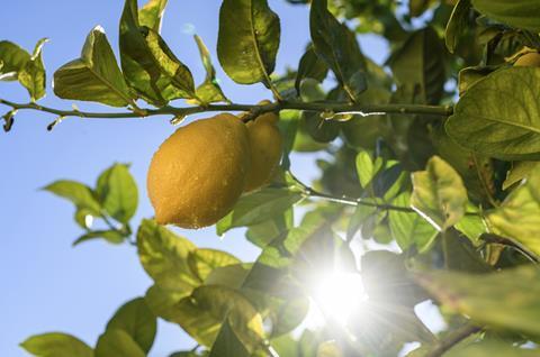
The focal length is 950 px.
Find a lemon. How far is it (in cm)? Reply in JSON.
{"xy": [199, 172], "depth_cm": 58.2}
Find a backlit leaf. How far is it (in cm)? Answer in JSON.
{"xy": [258, 208], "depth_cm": 77.1}
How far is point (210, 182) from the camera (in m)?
0.583
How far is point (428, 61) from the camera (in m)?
0.903
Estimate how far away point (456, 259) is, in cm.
48.3
